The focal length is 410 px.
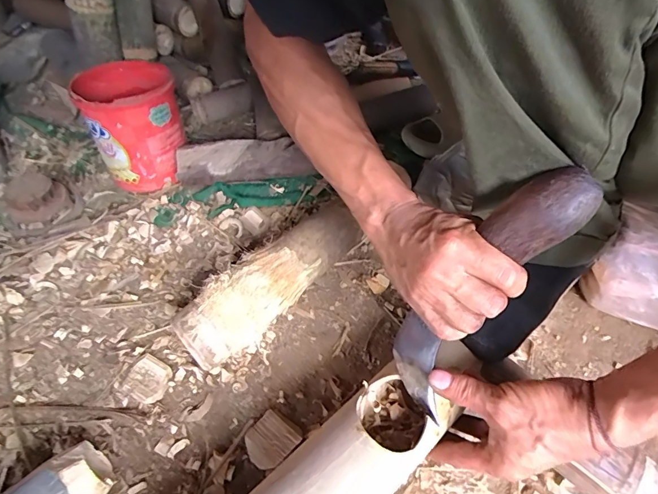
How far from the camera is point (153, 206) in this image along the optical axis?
60.8 centimetres

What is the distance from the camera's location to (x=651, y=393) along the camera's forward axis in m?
0.25

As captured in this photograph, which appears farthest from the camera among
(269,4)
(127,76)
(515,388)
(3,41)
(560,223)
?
(3,41)

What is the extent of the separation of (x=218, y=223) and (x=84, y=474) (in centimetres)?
34.1

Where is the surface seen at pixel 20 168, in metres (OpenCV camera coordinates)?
(-0.527, -0.134, 0.698)

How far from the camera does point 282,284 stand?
0.46 metres

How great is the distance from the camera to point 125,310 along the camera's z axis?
51.3cm

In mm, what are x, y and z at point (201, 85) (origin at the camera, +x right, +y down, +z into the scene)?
(-261, -330, 838)

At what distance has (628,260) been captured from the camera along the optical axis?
0.43m

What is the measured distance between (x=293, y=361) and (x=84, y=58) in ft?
2.19

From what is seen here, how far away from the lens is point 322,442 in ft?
1.10

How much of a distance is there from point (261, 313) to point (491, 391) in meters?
0.24

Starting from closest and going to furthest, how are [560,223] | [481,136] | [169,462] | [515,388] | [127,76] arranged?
[481,136] < [560,223] < [515,388] < [169,462] < [127,76]

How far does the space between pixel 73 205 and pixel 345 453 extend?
54.2 cm

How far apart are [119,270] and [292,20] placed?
396 millimetres

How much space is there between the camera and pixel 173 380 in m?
0.45

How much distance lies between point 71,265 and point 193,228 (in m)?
0.16

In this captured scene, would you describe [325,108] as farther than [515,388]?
Yes

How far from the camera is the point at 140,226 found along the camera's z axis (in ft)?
1.92

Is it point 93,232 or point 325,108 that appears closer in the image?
point 325,108

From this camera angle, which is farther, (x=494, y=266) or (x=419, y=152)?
(x=419, y=152)

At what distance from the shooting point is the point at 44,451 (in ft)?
1.34

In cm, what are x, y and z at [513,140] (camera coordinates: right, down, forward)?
(11.0, -6.3, 24.5)
